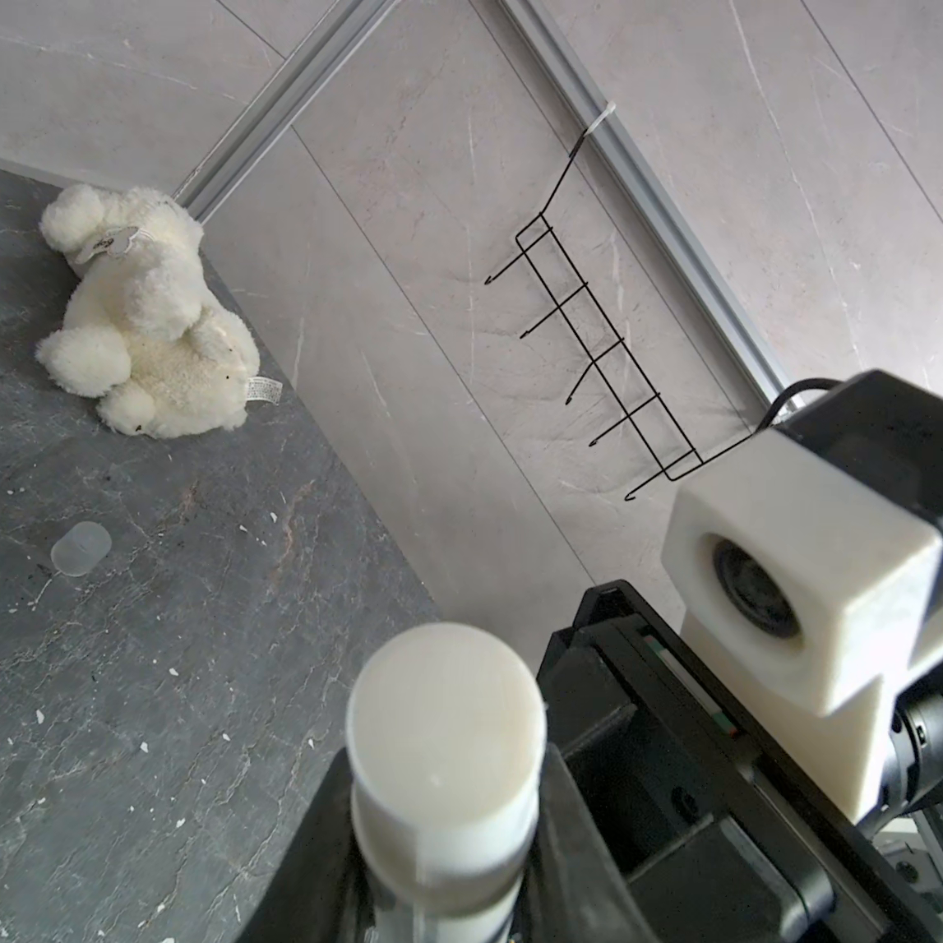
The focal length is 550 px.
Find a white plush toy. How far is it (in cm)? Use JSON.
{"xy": [145, 335], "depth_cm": 41.9}
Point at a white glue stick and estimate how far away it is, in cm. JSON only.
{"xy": [446, 733], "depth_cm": 6.0}
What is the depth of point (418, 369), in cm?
74.4
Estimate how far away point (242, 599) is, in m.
0.467
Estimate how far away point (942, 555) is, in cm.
7.3
